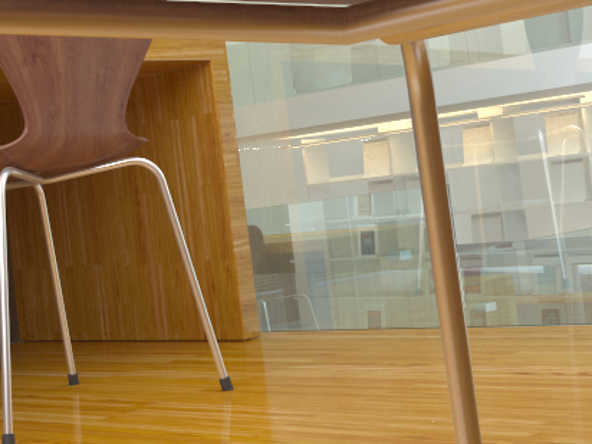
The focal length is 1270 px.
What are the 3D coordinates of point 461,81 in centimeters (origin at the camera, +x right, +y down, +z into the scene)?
(30, -26, 233)

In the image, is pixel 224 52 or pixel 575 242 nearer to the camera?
pixel 575 242

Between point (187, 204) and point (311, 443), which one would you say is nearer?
point (311, 443)

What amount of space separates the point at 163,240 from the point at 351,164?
443 millimetres

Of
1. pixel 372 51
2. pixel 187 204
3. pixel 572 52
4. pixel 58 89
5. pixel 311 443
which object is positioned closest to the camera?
pixel 311 443

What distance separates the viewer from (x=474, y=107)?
2.32m

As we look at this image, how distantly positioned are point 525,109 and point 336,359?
0.55 m

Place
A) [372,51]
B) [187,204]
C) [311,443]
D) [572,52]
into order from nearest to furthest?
[311,443] → [572,52] → [372,51] → [187,204]

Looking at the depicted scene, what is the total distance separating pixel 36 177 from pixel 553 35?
950 mm

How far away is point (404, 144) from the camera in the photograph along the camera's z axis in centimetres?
242

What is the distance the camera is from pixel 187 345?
2563 mm

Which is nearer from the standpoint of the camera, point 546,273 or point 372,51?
point 546,273

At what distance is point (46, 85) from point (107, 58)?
0.38 feet

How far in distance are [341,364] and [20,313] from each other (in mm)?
1159

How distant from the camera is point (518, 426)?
1.46 meters

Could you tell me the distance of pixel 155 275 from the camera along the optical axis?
2675 mm

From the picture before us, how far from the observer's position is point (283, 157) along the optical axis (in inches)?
102

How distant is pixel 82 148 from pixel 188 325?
0.88 metres

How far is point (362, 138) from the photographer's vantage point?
247cm

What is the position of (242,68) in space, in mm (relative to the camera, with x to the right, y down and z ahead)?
(-111, -317, 2620)

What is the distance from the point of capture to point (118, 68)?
6.02ft

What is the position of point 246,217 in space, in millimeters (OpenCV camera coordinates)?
(-100, -9, 2559)

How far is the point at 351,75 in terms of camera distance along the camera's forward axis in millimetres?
2468
